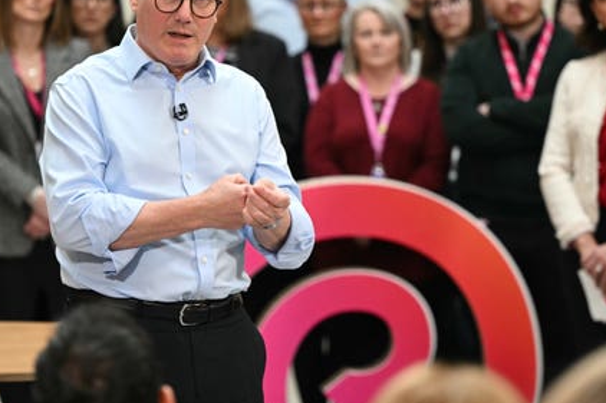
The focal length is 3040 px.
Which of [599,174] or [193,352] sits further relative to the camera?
[599,174]

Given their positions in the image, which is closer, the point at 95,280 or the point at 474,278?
the point at 95,280

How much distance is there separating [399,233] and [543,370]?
1.08m

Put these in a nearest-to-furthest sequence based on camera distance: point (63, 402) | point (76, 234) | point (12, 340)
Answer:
point (63, 402), point (76, 234), point (12, 340)

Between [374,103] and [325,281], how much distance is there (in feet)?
3.23

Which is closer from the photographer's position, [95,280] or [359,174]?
[95,280]

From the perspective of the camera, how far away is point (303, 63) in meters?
11.7

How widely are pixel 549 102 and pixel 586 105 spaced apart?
21.5 inches

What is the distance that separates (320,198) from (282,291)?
94cm

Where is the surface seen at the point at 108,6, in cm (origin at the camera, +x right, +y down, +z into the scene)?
(-75, -76, 1175)

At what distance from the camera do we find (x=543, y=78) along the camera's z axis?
10.7 metres

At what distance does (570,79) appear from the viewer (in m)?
10.1

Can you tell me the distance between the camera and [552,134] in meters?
10.1

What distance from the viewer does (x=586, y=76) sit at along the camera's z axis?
32.9 feet

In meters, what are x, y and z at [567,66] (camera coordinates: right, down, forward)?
(0.89, -0.45, 10.21)

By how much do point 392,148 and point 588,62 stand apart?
985 millimetres

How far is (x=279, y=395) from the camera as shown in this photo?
981cm

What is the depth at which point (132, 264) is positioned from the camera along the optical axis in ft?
20.0

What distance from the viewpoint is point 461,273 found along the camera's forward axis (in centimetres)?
1029

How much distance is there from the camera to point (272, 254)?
6.28 m

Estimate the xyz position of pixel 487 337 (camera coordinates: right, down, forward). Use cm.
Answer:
(62, 46, 1027)

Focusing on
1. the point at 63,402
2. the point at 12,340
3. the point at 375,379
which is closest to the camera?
the point at 63,402

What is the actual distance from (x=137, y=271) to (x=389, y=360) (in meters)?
4.21
